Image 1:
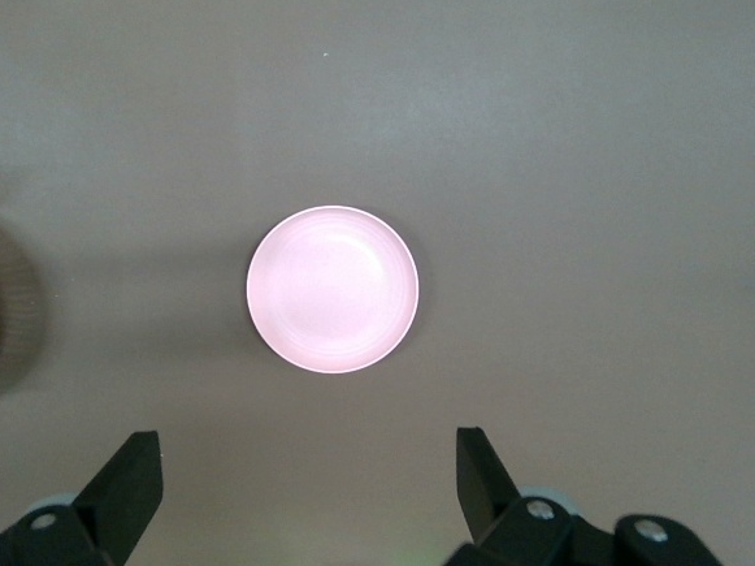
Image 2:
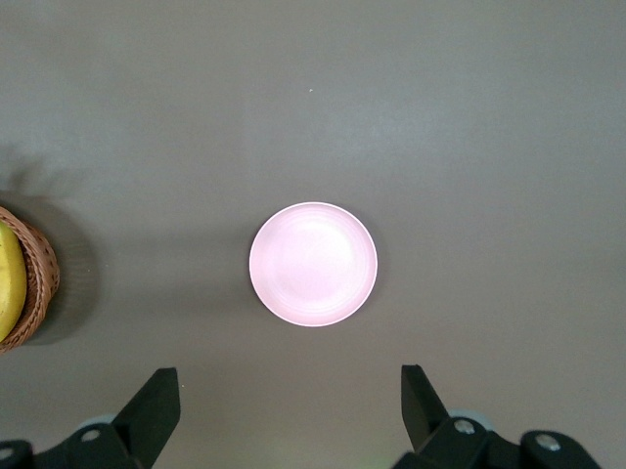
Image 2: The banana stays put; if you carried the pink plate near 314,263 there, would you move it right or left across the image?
left

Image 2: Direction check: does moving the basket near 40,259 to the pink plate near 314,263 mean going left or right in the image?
right

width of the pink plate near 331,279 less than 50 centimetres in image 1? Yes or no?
yes

